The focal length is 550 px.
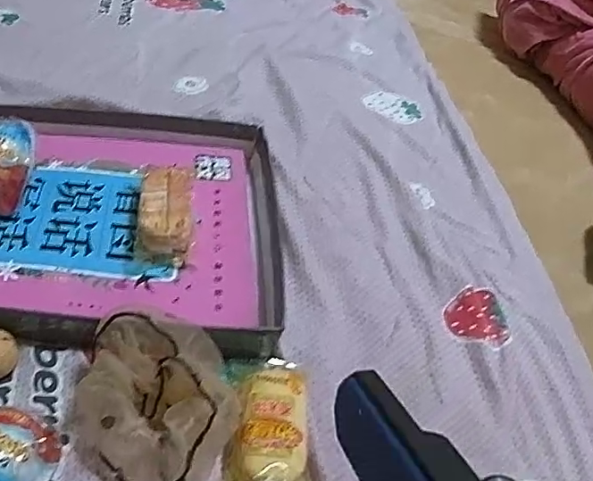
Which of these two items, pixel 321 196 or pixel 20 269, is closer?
pixel 20 269

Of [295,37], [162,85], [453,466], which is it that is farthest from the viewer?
[295,37]

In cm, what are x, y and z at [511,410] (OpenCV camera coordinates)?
(16.7, 12.2, 37.3)

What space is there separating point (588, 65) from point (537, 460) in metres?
0.631

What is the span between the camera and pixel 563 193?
0.629 meters

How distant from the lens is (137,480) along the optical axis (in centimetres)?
26.5

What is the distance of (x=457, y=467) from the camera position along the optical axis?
0.089 metres

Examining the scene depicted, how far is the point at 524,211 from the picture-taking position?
57.6 cm

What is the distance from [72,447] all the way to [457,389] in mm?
263

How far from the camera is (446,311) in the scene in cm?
43.1

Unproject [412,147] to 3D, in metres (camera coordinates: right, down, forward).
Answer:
(0.130, -0.098, 0.589)

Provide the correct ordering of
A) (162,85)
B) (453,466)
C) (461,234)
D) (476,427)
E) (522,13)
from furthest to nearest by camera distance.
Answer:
1. (522,13)
2. (162,85)
3. (461,234)
4. (476,427)
5. (453,466)

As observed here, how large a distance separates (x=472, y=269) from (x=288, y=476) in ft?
0.888

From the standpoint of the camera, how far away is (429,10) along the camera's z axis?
0.995 meters

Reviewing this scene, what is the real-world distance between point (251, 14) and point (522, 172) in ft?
1.425

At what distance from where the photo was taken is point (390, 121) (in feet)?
2.018

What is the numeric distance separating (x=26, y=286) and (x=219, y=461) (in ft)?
0.612

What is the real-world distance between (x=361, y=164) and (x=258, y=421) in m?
0.312

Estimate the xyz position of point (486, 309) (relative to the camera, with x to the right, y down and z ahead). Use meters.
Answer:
(0.162, 0.056, 0.440)

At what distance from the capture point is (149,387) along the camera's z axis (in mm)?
297

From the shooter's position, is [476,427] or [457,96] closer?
[476,427]

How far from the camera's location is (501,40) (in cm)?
96.8

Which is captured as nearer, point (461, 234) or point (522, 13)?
point (461, 234)
